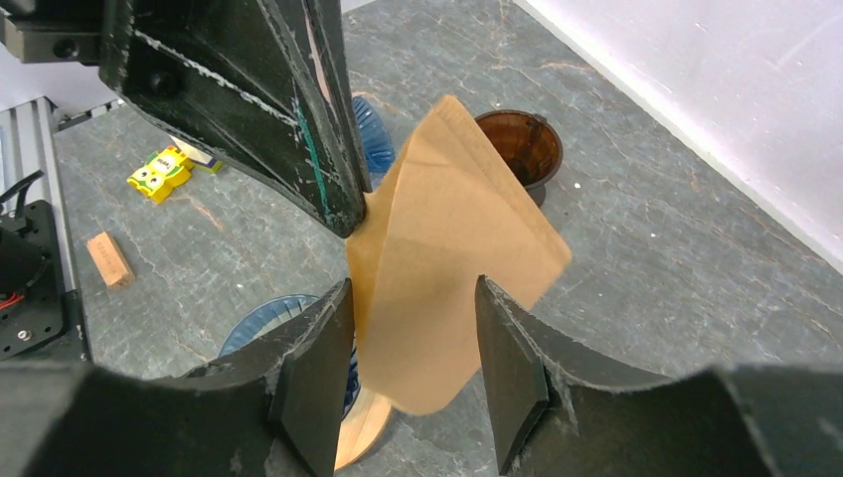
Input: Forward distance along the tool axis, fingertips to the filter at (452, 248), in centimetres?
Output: 1.1 centimetres
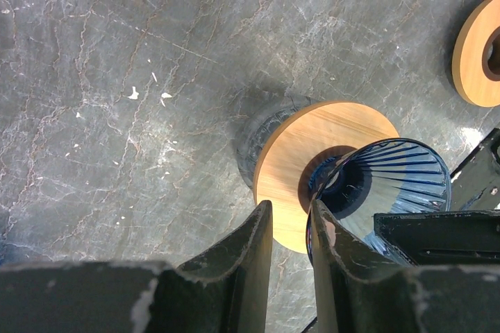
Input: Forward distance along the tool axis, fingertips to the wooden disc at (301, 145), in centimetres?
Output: 6.2 centimetres
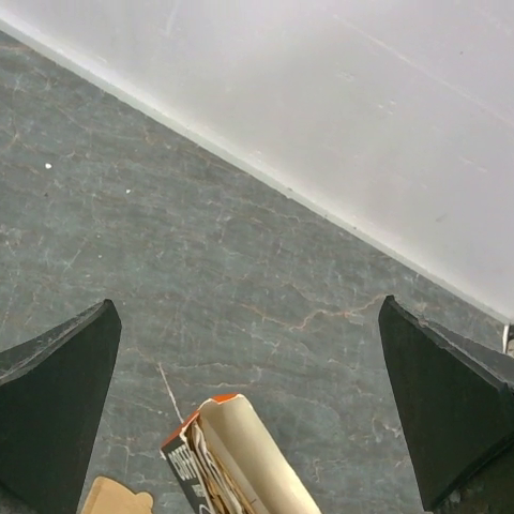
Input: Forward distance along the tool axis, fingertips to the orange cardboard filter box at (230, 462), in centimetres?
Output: 2.1 centimetres
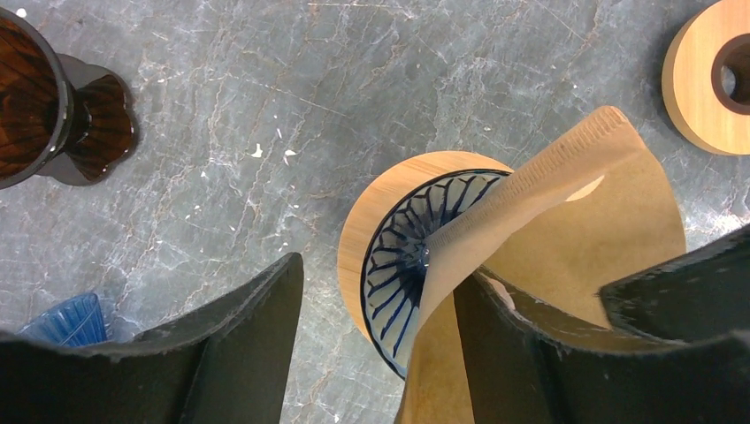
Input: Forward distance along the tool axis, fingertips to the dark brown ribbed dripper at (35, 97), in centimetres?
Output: 15.7 centimetres
